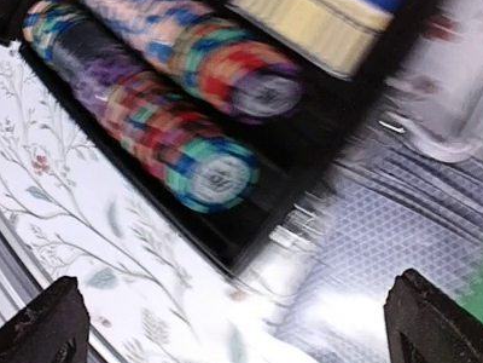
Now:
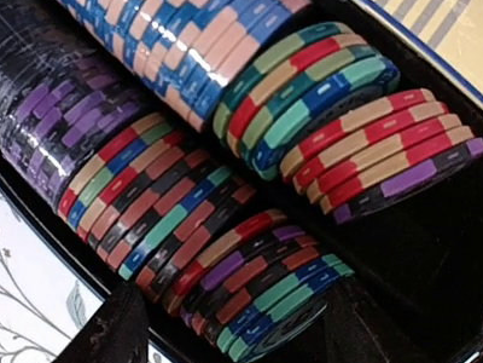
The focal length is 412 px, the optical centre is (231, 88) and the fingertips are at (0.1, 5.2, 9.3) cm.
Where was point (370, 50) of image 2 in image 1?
[233, 28]
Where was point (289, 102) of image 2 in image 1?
[194, 51]
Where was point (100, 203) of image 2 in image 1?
[120, 106]
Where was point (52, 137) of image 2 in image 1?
[101, 81]
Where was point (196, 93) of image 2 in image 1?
[159, 53]
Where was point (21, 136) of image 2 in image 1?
[87, 83]
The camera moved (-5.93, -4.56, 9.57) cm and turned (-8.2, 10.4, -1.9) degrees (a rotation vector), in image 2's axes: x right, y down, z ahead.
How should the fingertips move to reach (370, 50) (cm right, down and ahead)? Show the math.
Match in image 1: (233, 28)
Lens distortion: small
Corrected for the turn = (233, 28) rotated by (8.2, -10.4, 1.9) degrees = (159, -37)
Parallax in x = 159 - 370 = -211 px
Pixels from centre = 159 - 231 = -72 px
Depth = (focal length * move right - pixels from centre * move ahead) / parallax = (412 * (-5.93) - (-72) * 9.57) / (-211) = (-2443.16 - (-689.04)) / (-211) = -1754.12 / (-211) = 8.3 cm
Right of the camera = (x - centre x) * depth / focal length = (370 - 231) * 8.3 / 412 = 2.8 cm
Down from the camera = (y - centre y) * depth / focal length = (50 - 88) * 8.3 / 412 = -0.8 cm
From the fingertips = (right, down, depth) - fingertips = (2.8, -0.8, 8.3) - (0.1, 5.2, 9.3) = (2.7, -6.0, -1.0) cm
Between the fingers? no
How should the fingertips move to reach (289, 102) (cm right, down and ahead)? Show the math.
Match in image 1: (194, 51)
Lens distortion: small
Corrected for the turn = (194, 51) rotated by (8.2, -10.4, 1.9) degrees = (117, -15)
Parallax in x = 117 - 289 = -172 px
Pixels from centre = 117 - 231 = -114 px
Depth = (focal length * move right - pixels from centre * move ahead) / parallax = (412 * (-5.93) - (-114) * 9.57) / (-172) = (-2443.16 - (-1090.98)) / (-172) = -1352.18 / (-172) = 7.9 cm
Right of the camera = (x - centre x) * depth / focal length = (289 - 231) * 7.9 / 412 = 1.1 cm
Down from the camera = (y - centre y) * depth / focal length = (102 - 88) * 7.9 / 412 = 0.3 cm
From the fingertips = (right, down, depth) - fingertips = (1.1, 0.3, 7.9) - (0.1, 5.2, 9.3) = (1.0, -4.9, -1.4) cm
Between the fingers? no
